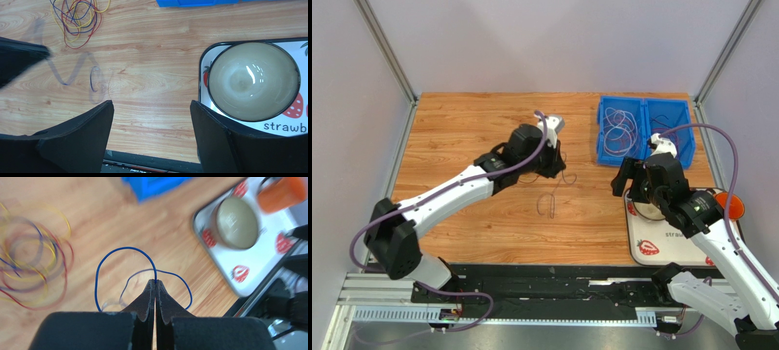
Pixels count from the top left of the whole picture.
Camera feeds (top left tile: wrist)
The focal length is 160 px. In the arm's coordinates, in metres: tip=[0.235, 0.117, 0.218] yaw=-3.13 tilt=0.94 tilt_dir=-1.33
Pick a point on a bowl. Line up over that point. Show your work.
Bowl: at (252, 79)
Going straight down, the gripper lands at: (179, 95)
Error right in the image ≈ 0.138 m
Error up in the image ≈ 0.031 m
Image right, in the arm's axes = (cos(yaw), sin(yaw)) = (cos(-3.13), sin(-3.13)) = (-1.000, -0.012)
Image up, in the arm's axes = (-sin(yaw), cos(yaw)) = (0.012, -1.000)
Move = error right × image right + error up × image up = 0.138 × (-1.000, -0.012) + 0.031 × (0.012, -1.000) = (-0.138, -0.033) m
Target = tip + move = (0.235, 0.117) + (-0.138, -0.033) = (0.097, 0.084) m
Length of the move = √((-0.138)² + (-0.033)²) = 0.142 m
Lined up before the move (within 0.02 m)? 0.142 ≥ 0.02, so no
